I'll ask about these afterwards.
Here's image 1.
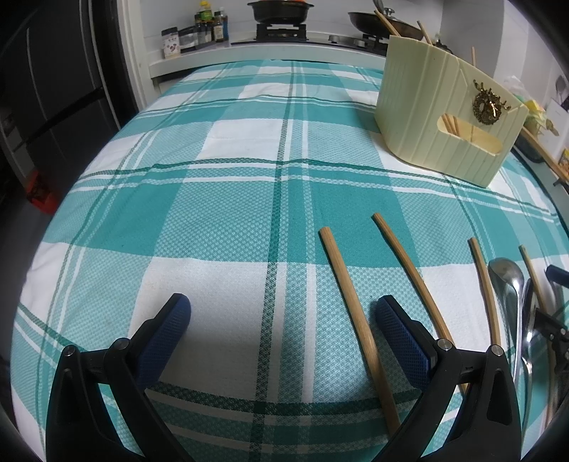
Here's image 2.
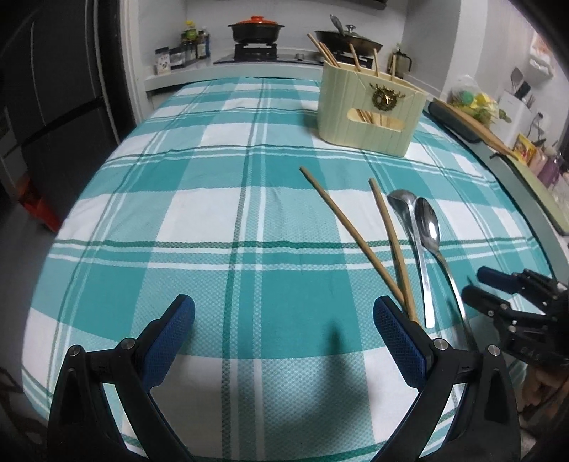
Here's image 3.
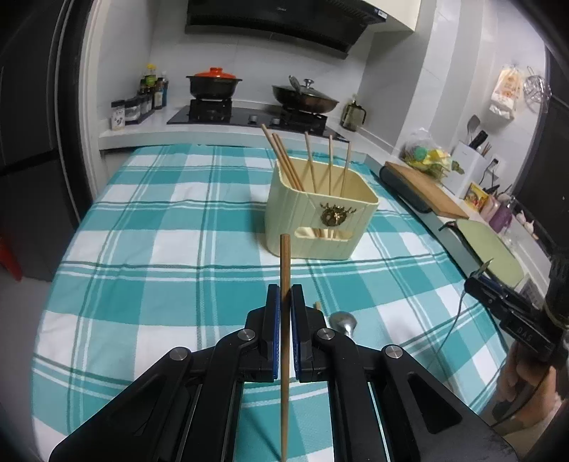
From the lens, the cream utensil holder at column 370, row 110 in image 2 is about 263 mm away.
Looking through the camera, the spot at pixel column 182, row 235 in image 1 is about 134 mm away.
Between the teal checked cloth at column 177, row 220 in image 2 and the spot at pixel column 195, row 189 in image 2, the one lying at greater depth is the spot at pixel column 195, row 189 in image 2.
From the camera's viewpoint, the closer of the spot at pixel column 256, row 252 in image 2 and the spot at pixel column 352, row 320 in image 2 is the spot at pixel column 352, row 320 in image 2.
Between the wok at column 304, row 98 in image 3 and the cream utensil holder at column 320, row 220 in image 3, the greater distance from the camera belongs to the wok.
